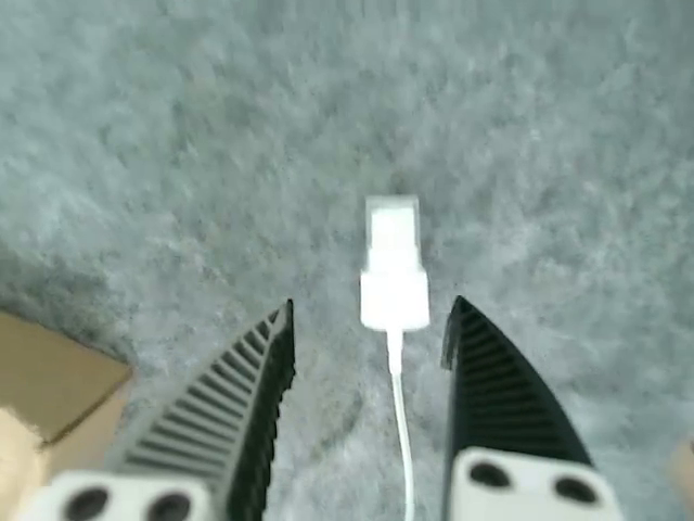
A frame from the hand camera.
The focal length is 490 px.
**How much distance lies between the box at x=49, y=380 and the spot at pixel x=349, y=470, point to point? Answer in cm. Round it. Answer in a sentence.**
The 3D distance between the box at x=49, y=380 and the spot at pixel x=349, y=470 comes to 11 cm.

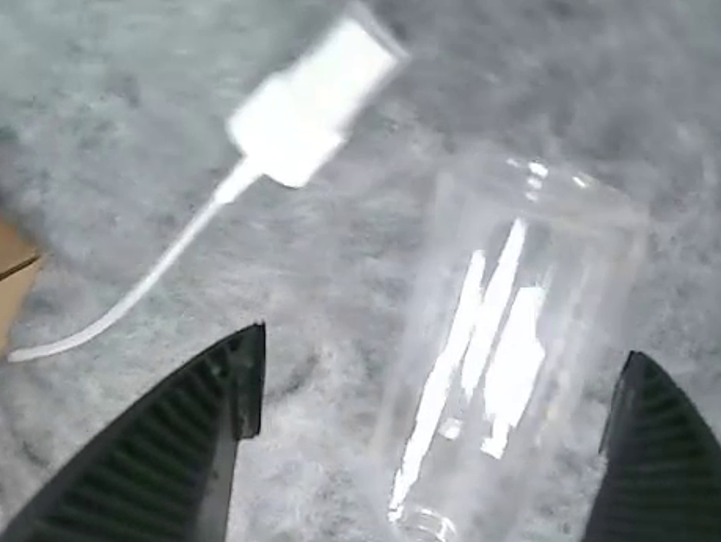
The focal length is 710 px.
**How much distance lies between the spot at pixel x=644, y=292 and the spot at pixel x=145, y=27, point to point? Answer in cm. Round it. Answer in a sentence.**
The 3D distance between the spot at pixel x=644, y=292 and the spot at pixel x=145, y=27 comes to 15 cm.

